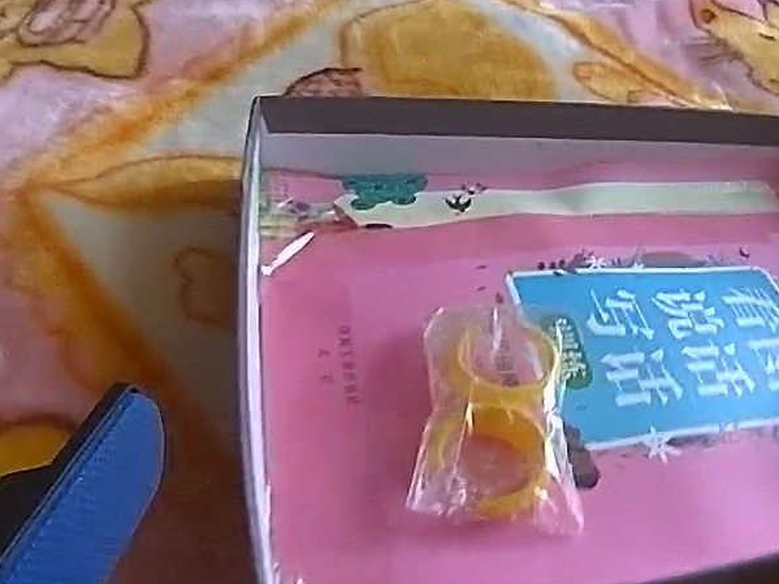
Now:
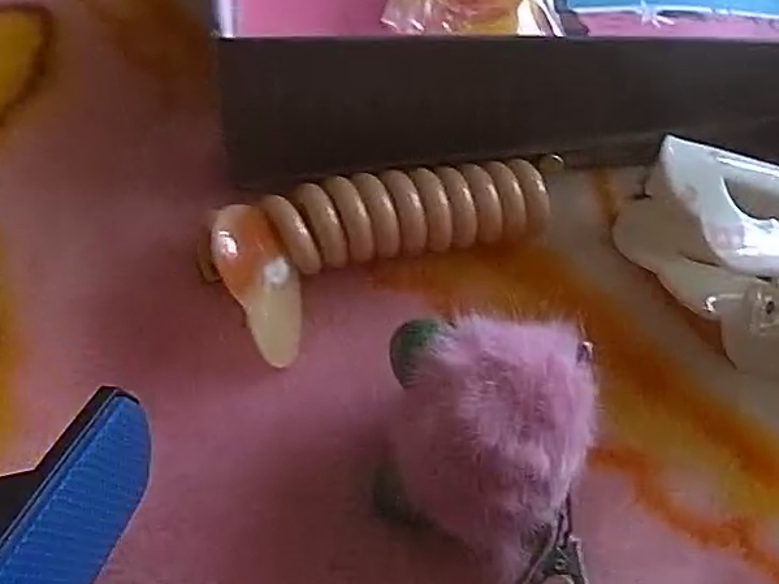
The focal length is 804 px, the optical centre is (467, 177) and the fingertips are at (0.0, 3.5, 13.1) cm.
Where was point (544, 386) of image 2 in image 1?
out of view
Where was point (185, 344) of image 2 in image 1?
out of view
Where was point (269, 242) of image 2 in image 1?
out of view
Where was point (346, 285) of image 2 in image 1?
out of view
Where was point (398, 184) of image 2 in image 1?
out of view
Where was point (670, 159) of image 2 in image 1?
out of view
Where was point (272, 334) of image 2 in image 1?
out of view
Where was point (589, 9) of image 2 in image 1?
[601, 445]
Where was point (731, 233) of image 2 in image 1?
out of view
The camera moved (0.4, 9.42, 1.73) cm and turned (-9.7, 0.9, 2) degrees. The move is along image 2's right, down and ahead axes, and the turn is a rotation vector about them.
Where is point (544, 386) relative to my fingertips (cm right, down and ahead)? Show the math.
Match in image 1: out of view, so can't triangulate
Depth ≈ 11.7 cm
Right of the camera = (x - centre x) · depth / focal length = (544 - 467) · 11.7 / 804 = 1.1 cm
Down from the camera = (y - centre y) · depth / focal length = (386 - 177) · 11.7 / 804 = 3.0 cm
From the fingertips = (right, down, depth) - fingertips = (1.1, 3.0, 11.7) - (0.0, 3.5, 13.1) = (1.1, -0.5, -1.4) cm
Between the fingers? yes
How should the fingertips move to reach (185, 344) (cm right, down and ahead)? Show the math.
Match in image 1: out of view, so can't triangulate
Depth ≈ 14.5 cm
Right of the camera ≈ -5.4 cm
Down from the camera ≈ 3.2 cm
From the fingertips = (right, down, depth) - fingertips = (-5.4, 3.2, 14.5) - (0.0, 3.5, 13.1) = (-5.4, -0.3, 1.4) cm
Between the fingers? no
